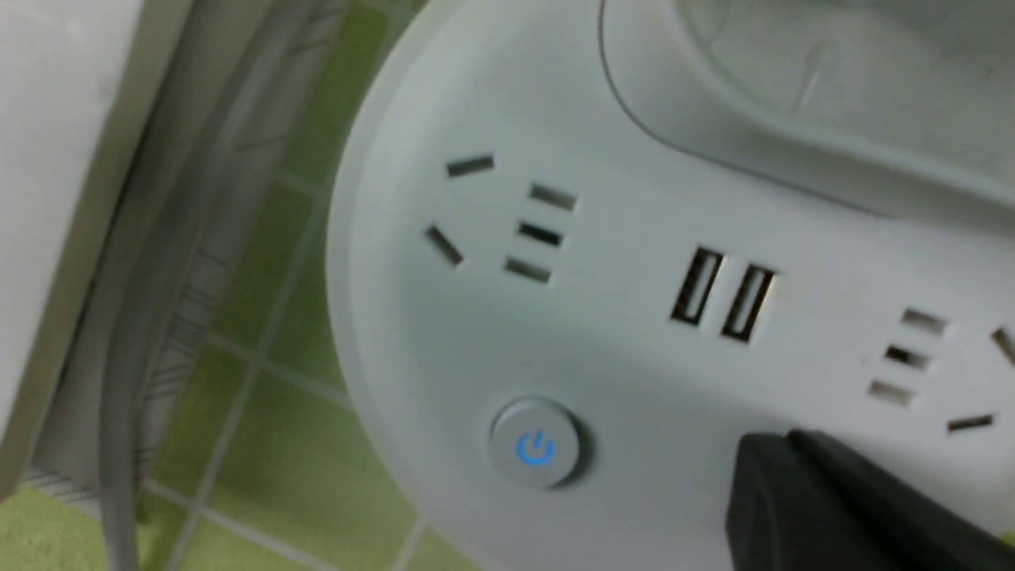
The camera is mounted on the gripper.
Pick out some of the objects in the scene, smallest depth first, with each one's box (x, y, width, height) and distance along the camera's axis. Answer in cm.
1. white power strip: [327, 0, 688, 570], 11.8 cm
2. grey cable: [99, 0, 220, 571], 14.4 cm

